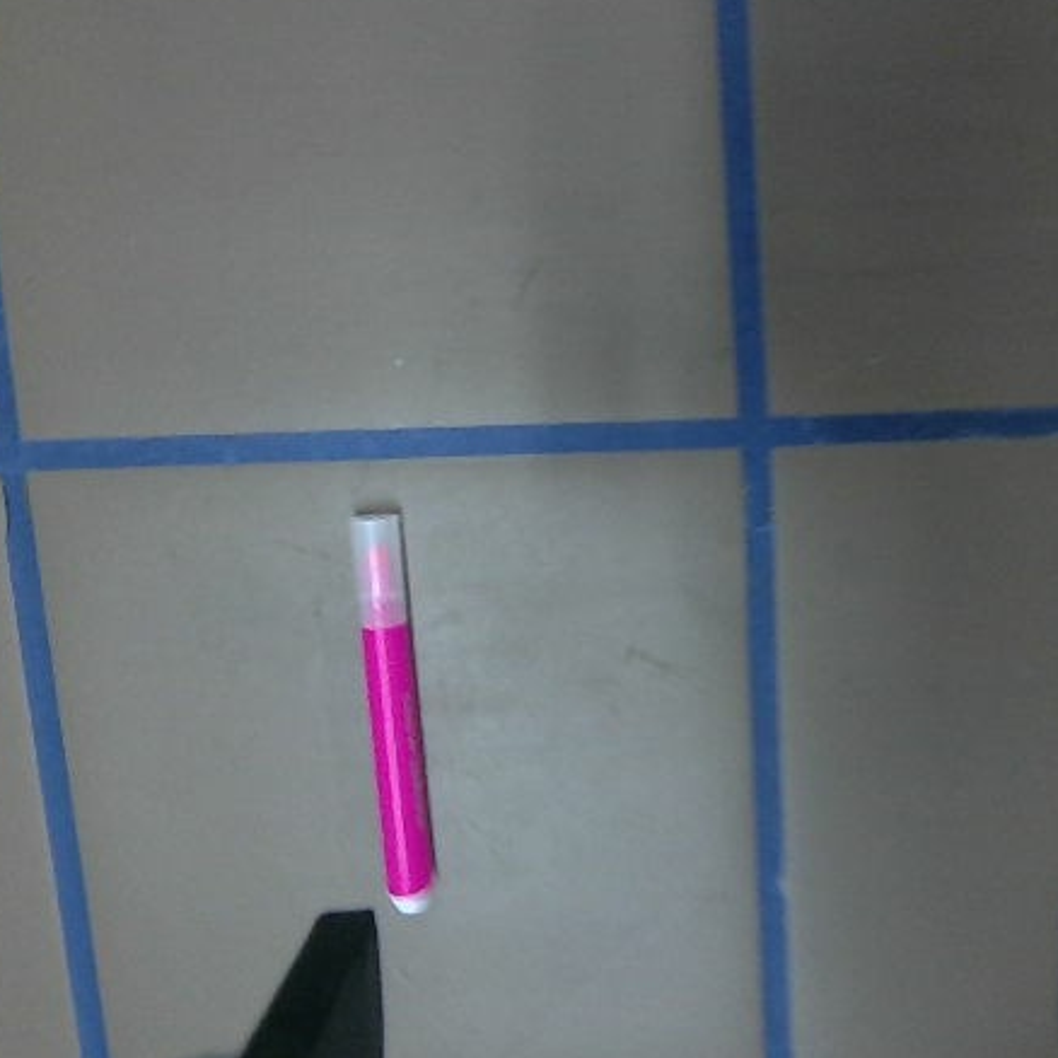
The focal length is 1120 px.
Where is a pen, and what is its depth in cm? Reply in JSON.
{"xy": [375, 530], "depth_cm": 34.8}
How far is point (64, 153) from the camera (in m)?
0.33
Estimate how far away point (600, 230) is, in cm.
33.5
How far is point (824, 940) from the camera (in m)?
0.38
